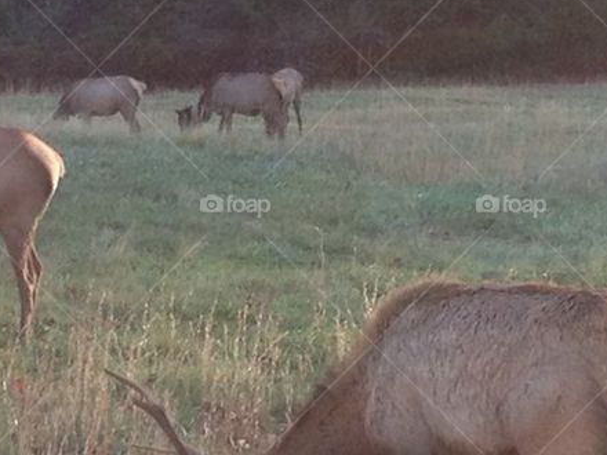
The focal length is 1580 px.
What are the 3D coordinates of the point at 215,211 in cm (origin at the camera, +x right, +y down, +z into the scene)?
(-76, -14, 1372)

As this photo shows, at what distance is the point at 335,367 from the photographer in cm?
574

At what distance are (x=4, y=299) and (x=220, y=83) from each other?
1447cm

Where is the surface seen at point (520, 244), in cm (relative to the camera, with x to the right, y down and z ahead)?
(179, 15, 1322)

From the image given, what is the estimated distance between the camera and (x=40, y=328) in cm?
967

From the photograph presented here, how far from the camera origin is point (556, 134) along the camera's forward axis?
800 inches

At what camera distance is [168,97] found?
3176cm

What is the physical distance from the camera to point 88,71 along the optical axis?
1395 inches

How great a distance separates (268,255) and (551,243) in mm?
2504

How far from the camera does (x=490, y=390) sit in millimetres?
5181

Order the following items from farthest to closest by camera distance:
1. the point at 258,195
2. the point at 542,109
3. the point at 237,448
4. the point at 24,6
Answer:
the point at 24,6 → the point at 542,109 → the point at 258,195 → the point at 237,448

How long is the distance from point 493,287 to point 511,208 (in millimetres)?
8786

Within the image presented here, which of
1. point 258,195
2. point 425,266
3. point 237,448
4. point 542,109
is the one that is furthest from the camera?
point 542,109

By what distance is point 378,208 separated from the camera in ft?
46.4

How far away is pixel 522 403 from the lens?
16.7 ft

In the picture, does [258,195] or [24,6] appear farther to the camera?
[24,6]

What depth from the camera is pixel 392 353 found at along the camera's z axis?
5516mm

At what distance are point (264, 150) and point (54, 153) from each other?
9110 mm

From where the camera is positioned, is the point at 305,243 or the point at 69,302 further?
the point at 305,243

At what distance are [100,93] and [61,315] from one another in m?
15.0

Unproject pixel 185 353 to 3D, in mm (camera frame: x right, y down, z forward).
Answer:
(-612, 656, 8193)

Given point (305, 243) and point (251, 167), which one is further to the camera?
point (251, 167)

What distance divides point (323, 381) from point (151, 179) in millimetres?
10052
